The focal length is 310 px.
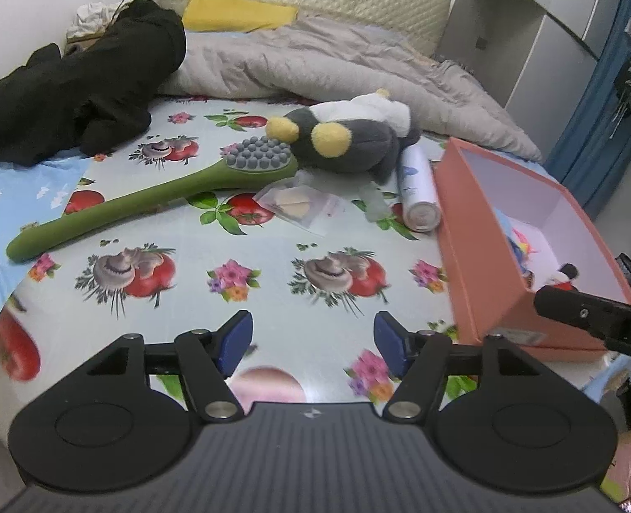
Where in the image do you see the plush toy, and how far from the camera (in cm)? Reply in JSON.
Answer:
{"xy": [348, 136], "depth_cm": 41.3}

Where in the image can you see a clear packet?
(298, 200)

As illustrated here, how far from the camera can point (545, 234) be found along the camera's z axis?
0.56 metres

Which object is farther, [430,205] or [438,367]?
[430,205]

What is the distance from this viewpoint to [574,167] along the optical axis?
5.836 ft

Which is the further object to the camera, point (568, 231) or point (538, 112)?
point (538, 112)

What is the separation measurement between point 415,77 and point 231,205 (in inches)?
32.69

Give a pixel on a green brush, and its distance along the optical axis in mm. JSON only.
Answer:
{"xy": [149, 196], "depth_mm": 372}

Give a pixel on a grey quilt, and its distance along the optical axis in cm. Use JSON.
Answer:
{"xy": [336, 63], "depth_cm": 68.5}

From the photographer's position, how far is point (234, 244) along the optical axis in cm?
38.0

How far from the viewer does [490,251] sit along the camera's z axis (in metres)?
0.32

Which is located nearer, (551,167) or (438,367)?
(438,367)

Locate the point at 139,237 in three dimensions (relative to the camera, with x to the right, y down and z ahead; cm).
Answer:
(-22.3, -2.2, 34.9)

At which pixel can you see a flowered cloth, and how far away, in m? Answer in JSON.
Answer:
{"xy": [273, 217], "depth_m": 0.425}

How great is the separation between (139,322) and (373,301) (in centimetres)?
26.5

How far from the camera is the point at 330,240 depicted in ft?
1.38

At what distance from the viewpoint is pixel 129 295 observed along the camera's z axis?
0.964 feet

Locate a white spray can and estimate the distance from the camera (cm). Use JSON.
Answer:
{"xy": [416, 188], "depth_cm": 46.4}

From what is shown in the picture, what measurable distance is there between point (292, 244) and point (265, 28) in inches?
60.46

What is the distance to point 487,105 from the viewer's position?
0.98 meters

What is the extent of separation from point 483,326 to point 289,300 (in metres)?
0.22

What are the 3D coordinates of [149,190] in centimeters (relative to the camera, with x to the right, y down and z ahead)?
(-22.6, -8.7, 37.3)

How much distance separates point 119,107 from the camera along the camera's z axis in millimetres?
430
